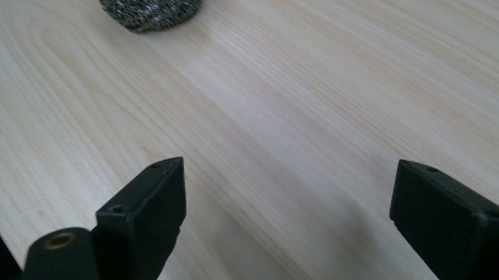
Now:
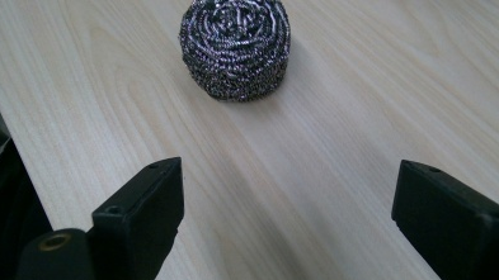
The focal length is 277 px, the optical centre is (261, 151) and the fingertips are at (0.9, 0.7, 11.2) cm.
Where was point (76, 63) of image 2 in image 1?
out of view
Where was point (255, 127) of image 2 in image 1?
[188, 58]
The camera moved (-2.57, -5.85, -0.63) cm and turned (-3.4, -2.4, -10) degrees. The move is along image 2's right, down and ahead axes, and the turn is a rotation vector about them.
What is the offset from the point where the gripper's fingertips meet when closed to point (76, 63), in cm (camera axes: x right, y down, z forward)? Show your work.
Match in image 1: out of view, so can't triangulate
Estimated depth ≈ 17.0 cm
Right of the camera = (x - centre x) × depth / focal length = (76 - 261) × 17.0 / 277 = -11.4 cm
Down from the camera = (y - centre y) × depth / focal length = (63 - 151) × 17.0 / 277 = -5.4 cm
From the fingertips = (right, down, depth) - fingertips = (-11.4, -5.4, 17.0) - (0.9, 0.7, 11.2) = (-12.3, -6.1, 5.8) cm
Between the fingers? no
